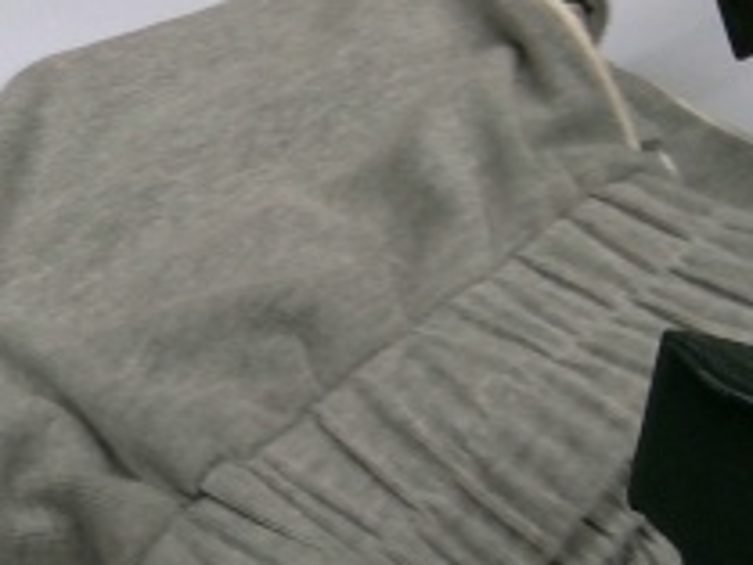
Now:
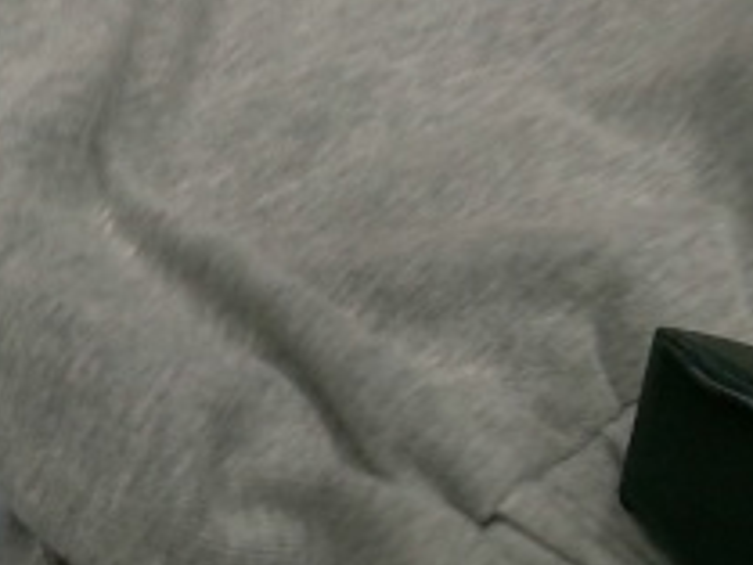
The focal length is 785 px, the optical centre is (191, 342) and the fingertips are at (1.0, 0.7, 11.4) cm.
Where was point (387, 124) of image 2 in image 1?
[171, 221]
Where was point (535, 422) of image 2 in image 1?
[258, 411]
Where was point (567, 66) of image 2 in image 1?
[309, 164]
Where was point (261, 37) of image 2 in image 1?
[68, 167]
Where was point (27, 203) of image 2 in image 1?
out of view
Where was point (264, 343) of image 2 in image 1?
[53, 391]
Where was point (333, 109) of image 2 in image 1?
[125, 215]
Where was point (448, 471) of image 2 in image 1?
[162, 465]
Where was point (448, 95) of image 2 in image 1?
[219, 195]
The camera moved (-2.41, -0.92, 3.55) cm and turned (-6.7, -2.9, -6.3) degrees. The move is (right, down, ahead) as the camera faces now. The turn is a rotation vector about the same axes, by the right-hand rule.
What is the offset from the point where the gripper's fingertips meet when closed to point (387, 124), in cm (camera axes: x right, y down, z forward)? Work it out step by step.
In image 1: (171, 221)
Lens distortion: small
Corrected for the turn = (171, 221) rotated by (6.7, 2.9, 6.3) degrees = (230, 126)
Disparity in x = 230 - 387 = -157 px
Pixels from centre = 230 - 191 = 39 px
Depth = (focal length * move right - pixels from centre * move ahead) / disparity = (785 * (-2.41) - 39 * 3.55) / (-157) = (-1891.85 - 138.45) / (-157) = -2030.3 / (-157) = 12.9 cm
Right of the camera = (x - centre x) * depth / focal length = (387 - 191) * 12.9 / 785 = 3.2 cm
Down from the camera = (y - centre y) * depth / focal length = (124 - 342) * 12.9 / 785 = -3.6 cm
Offset = (right, down, depth) - fingertips = (3.2, -3.6, 12.9) - (1.0, 0.7, 11.4) = (2.2, -4.3, 1.5) cm
Would closing now pinch that exact spot? no
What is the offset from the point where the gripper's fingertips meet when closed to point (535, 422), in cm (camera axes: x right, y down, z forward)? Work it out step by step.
In image 1: (258, 411)
Lens distortion: small
Corrected for the turn = (258, 411) rotated by (6.7, 2.9, 6.3) degrees = (295, 328)
Disparity in x = 295 - 535 = -240 px
Pixels from centre = 295 - 191 = 104 px
Depth = (focal length * move right - pixels from centre * move ahead) / disparity = (785 * (-2.41) - 104 * 3.55) / (-240) = (-1891.85 - 369.2) / (-240) = -2261.05 / (-240) = 9.4 cm
Right of the camera = (x - centre x) * depth / focal length = (535 - 191) * 9.4 / 785 = 4.1 cm
Down from the camera = (y - centre y) * depth / focal length = (422 - 342) * 9.4 / 785 = 1.0 cm
Offset = (right, down, depth) - fingertips = (4.1, 1.0, 9.4) - (1.0, 0.7, 11.4) = (3.1, 0.3, -2.0) cm
Would closing now pinch that exact spot? maybe
